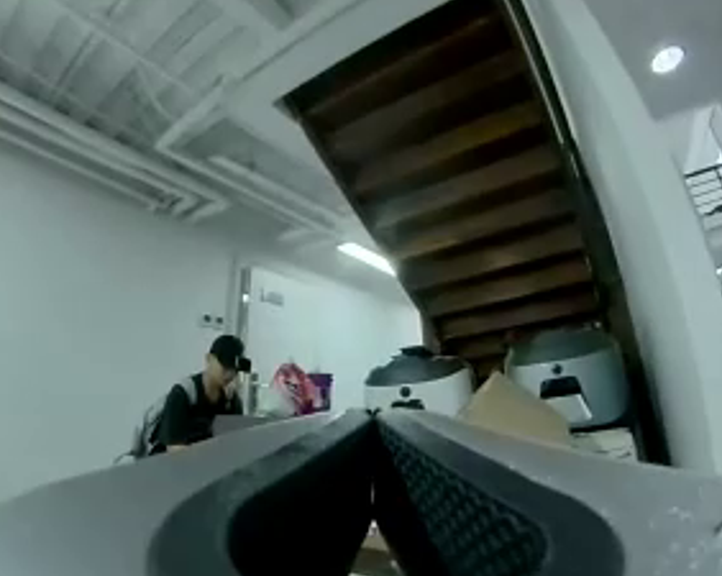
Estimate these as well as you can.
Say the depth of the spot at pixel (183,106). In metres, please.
2.200 m.
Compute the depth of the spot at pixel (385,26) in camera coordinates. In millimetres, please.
1456 mm.
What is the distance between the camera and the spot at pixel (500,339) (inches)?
117.3 in.
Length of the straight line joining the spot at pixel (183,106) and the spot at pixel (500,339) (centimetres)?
285.8 cm.
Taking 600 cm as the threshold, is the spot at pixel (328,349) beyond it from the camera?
No.
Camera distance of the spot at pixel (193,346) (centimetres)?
279.8 cm.
